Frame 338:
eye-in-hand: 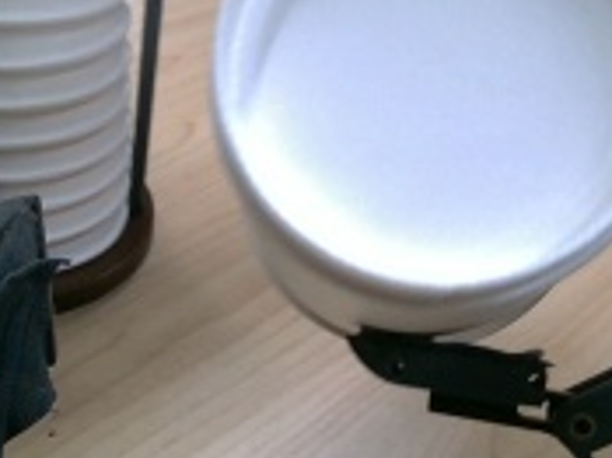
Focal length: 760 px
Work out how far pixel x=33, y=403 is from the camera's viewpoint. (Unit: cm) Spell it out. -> nine centimetres
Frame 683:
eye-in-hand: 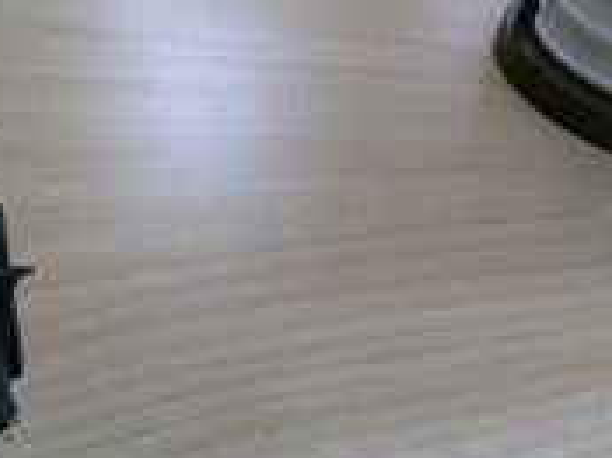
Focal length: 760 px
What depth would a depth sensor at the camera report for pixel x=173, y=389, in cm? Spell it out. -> fifteen centimetres
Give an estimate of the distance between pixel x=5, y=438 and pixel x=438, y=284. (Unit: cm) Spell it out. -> ten centimetres
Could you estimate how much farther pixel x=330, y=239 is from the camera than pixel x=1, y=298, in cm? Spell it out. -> eleven centimetres
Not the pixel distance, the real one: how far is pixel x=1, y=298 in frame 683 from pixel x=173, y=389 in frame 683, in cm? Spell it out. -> seven centimetres
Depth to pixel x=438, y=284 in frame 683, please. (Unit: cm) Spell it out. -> nineteen centimetres
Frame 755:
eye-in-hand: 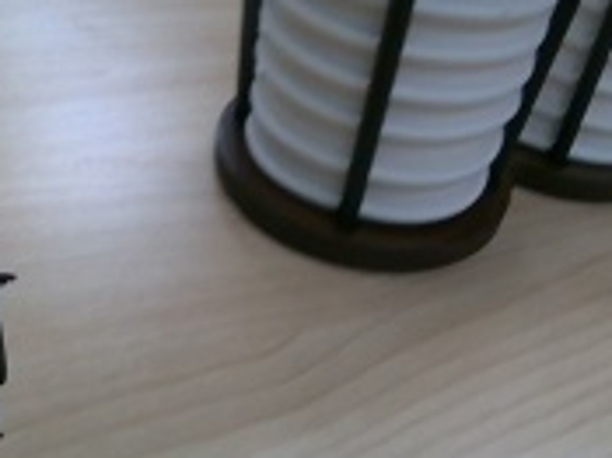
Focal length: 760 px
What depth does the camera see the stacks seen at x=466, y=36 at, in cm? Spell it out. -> twenty centimetres
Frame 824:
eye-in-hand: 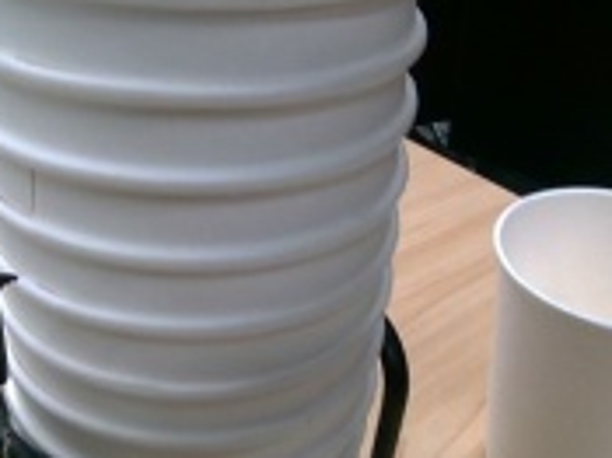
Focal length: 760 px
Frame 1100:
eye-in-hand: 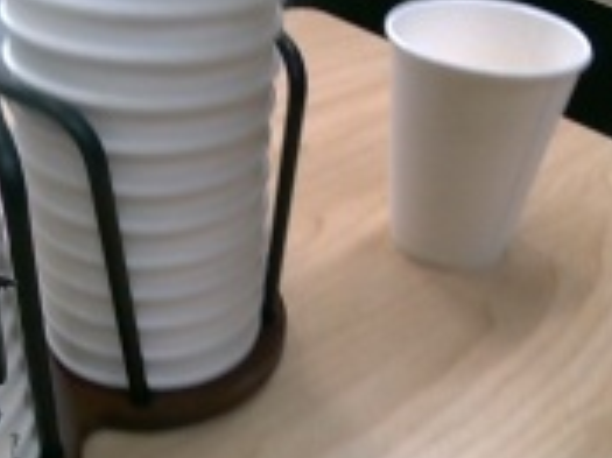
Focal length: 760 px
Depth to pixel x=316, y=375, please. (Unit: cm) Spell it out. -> thirty-one centimetres
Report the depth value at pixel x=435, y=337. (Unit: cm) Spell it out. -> thirty-three centimetres
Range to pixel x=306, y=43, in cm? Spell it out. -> sixty centimetres
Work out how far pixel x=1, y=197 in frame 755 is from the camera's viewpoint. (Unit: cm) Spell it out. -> twenty-four centimetres
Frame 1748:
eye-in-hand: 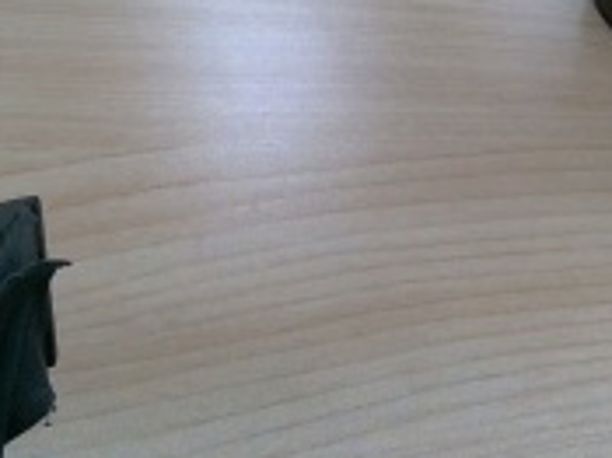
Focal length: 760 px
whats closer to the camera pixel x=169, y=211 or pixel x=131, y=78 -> pixel x=169, y=211
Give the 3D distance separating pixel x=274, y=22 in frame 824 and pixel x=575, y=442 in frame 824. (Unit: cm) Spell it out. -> twenty-one centimetres
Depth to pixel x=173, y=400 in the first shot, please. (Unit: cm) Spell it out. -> twenty-six centimetres
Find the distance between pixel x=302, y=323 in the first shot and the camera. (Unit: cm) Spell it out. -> thirty centimetres
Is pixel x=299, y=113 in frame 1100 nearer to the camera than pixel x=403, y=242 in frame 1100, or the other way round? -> pixel x=299, y=113 in frame 1100
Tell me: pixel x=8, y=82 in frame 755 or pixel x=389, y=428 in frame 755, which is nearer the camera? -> pixel x=389, y=428 in frame 755
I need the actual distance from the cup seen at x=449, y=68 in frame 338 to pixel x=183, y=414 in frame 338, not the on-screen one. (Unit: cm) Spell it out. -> eighteen centimetres
